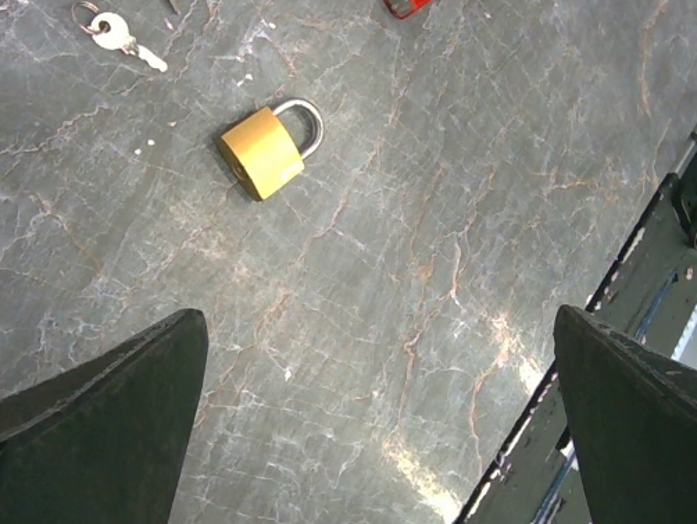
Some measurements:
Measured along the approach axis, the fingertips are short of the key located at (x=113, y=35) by 6.1 in.
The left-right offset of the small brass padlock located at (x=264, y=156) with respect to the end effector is 2.2 in left.
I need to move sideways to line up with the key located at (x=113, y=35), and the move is 4.5 in left.
